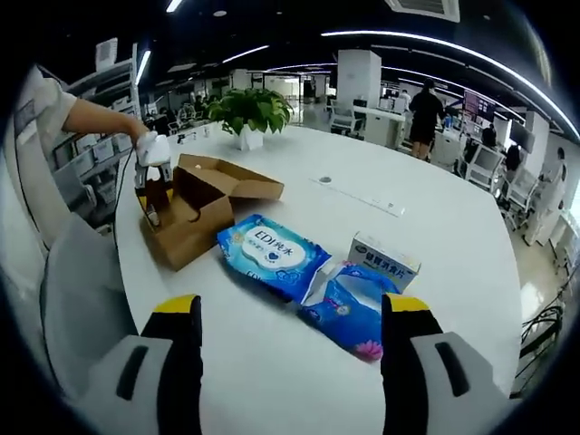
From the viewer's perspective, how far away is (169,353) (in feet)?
0.16

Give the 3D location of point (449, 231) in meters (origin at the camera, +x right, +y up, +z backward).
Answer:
(0.410, -0.045, -0.365)

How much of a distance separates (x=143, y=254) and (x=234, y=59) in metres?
6.69

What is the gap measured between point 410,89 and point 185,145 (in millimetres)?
6722

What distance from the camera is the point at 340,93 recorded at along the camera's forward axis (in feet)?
15.26

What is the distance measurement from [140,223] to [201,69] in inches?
267.04

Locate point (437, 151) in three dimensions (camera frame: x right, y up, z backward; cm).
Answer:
(215.3, 91.7, -209.4)

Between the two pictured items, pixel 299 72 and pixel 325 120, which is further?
pixel 299 72

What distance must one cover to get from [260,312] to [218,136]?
1193 millimetres

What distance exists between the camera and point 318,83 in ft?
16.54

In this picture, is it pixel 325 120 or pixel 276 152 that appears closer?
pixel 276 152

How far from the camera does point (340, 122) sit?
3060 millimetres

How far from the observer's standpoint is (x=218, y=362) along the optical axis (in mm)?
180

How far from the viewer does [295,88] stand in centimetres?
519.4

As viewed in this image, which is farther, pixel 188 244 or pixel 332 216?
pixel 332 216

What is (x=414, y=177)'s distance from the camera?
2.016 feet

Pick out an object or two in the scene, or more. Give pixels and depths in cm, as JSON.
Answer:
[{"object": "potted plant", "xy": [247, 113], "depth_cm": 69.2}, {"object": "round table", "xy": [435, 217], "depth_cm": 41.2}, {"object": "blue tissue pack", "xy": [352, 308], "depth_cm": 19.7}, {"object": "small white-and-blue carton", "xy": [385, 261], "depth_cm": 25.4}]

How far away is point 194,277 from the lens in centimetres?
29.1
